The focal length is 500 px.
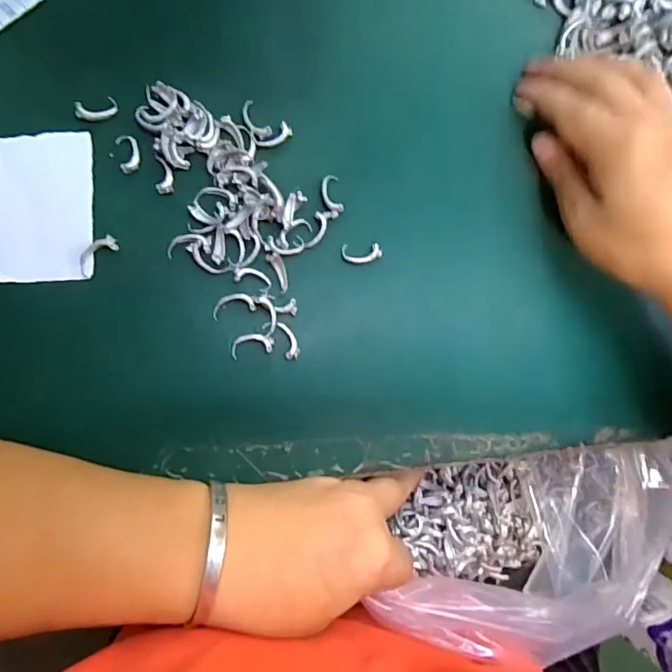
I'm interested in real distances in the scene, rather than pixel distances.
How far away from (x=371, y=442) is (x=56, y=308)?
174mm

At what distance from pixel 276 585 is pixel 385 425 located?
93 mm

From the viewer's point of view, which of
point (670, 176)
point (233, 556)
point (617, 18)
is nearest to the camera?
point (233, 556)

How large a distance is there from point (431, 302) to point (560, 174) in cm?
9.9

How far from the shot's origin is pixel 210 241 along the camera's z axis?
253mm

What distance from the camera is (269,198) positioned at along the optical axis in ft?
0.83

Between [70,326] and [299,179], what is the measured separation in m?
0.14

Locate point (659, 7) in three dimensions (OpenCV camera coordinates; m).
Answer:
(0.183, -0.188, 0.278)

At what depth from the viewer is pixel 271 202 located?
0.26m

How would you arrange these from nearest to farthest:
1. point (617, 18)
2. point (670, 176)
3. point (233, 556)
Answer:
point (233, 556) → point (670, 176) → point (617, 18)

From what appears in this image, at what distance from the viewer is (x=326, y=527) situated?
22.4 centimetres

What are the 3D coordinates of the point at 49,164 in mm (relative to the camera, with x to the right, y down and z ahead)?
(-147, -88, 241)

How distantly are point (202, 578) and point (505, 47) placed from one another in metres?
0.32

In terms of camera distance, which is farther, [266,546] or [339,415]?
[339,415]

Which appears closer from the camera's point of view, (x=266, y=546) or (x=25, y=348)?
(x=266, y=546)

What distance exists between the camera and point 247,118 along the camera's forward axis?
260mm

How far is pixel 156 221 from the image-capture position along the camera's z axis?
25.2 centimetres

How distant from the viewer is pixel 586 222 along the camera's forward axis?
0.25 metres

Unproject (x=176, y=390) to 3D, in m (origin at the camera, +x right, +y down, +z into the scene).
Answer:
(-0.081, 0.027, 0.251)

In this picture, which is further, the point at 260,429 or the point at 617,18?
the point at 617,18

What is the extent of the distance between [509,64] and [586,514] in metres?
0.31

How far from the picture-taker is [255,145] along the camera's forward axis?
0.26 metres

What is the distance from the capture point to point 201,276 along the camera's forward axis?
0.25 m
